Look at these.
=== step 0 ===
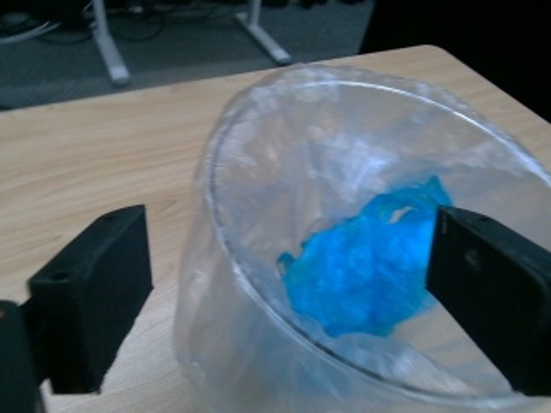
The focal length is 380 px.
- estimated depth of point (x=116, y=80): 143.8cm.
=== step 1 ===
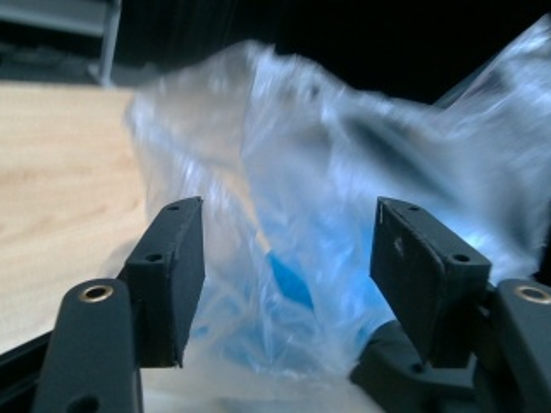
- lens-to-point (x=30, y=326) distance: 23.0cm.
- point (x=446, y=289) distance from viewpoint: 7.3cm.
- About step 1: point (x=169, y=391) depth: 23.6cm.
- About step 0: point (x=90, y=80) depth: 144.4cm.
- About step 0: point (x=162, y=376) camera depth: 24.0cm.
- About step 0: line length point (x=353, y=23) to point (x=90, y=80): 157.3cm.
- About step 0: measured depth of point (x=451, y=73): 59.3cm.
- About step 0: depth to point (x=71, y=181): 32.4cm.
